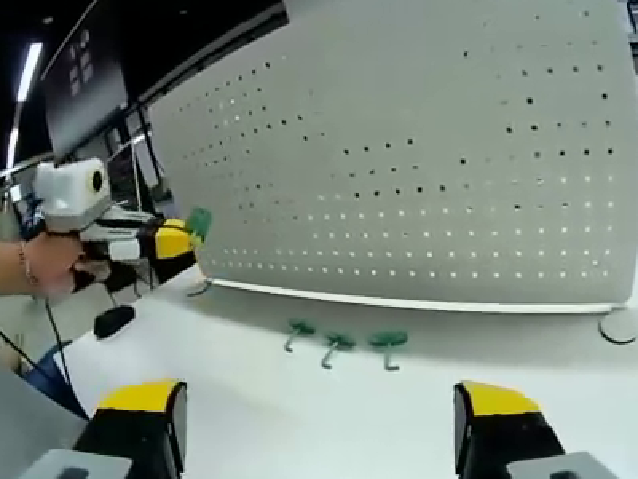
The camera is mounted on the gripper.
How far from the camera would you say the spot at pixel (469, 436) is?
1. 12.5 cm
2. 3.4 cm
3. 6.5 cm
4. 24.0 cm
3.

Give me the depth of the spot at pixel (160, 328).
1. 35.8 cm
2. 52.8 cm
2.

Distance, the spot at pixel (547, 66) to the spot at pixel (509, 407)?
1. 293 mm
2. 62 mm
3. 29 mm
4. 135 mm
1.

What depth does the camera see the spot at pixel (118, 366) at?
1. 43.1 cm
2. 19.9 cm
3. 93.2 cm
1.

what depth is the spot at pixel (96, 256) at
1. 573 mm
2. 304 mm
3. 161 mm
2.

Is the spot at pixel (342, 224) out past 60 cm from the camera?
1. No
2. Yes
1.

